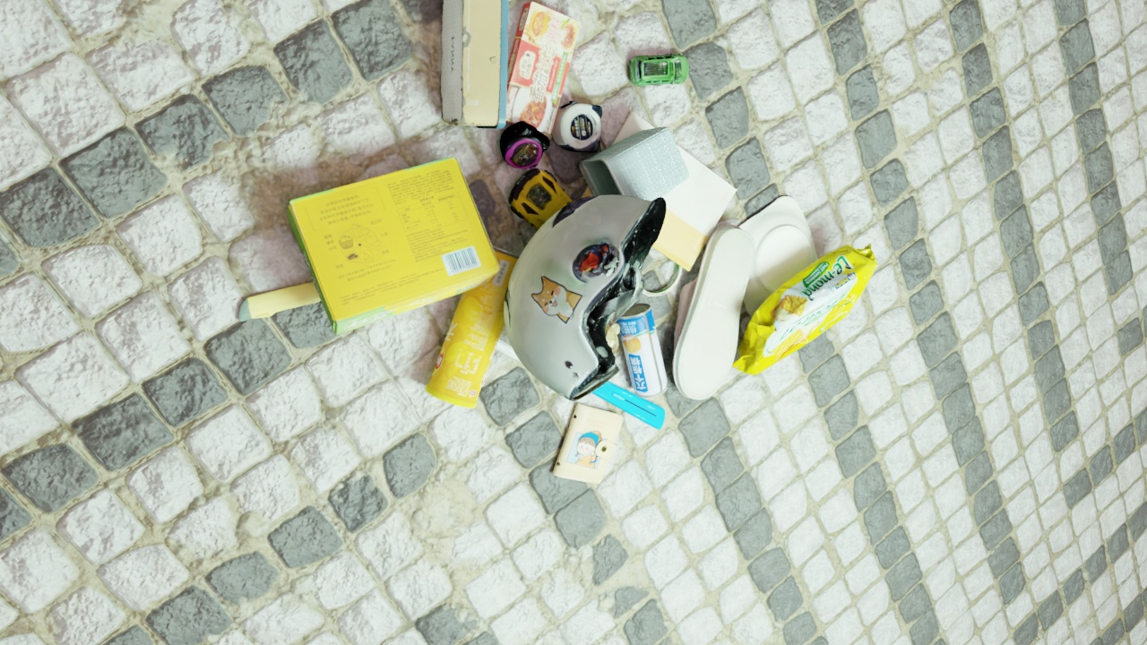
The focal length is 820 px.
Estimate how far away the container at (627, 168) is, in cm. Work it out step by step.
Edges: (591, 193), (680, 149)
Real size: about 13.5 cm
Size in the image = sqrt((680 - 591)^2 + (193 - 149)^2) = 99 px
Distance from the camera = focal length * real size / size in the image = 820 * 13.5 / 99 = 111.8 cm
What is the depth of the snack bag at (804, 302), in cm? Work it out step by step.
Edges: (733, 364), (877, 262)
Real size: about 27.6 cm
Size in the image = sqrt((877 - 733)^2 + (364 - 262)^2) = 176 px
Distance from the camera = focal length * real size / size in the image = 820 * 27.6 / 176 = 128.6 cm
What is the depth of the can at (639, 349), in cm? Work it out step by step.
Edges: (633, 305), (653, 396)
Real size: about 13.8 cm
Size in the image = sqrt((653 - 633)^2 + (396 - 305)^2) = 93 px
Distance from the camera = focal length * real size / size in the image = 820 * 13.8 / 93 = 121.7 cm
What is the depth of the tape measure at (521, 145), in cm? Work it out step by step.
Edges: (501, 132), (541, 158)
Real size: about 6.2 cm
Size in the image = sqrt((541 - 501)^2 + (158 - 132)^2) = 48 px
Distance from the camera = focal length * real size / size in the image = 820 * 6.2 / 48 = 105.9 cm
